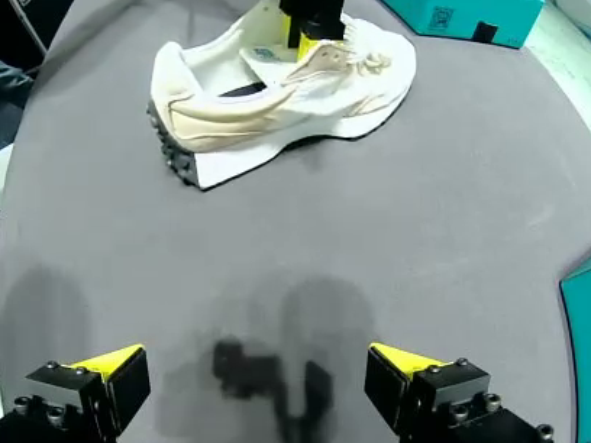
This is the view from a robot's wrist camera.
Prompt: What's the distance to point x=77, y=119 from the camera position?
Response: Close to 11.7 in.

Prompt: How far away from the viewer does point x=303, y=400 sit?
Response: Roughly 7.9 in.

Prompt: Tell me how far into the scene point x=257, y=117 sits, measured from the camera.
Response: Estimated at 8.7 in.

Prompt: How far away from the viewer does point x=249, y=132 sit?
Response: It's 9.3 in away.

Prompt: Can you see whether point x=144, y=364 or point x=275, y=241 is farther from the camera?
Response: It would be point x=275, y=241.

